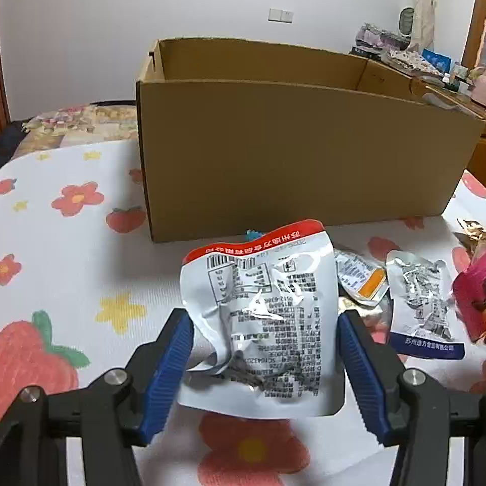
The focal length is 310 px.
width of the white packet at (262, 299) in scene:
5 cm
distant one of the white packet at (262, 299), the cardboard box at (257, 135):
the cardboard box
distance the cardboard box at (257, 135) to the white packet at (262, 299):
11 cm
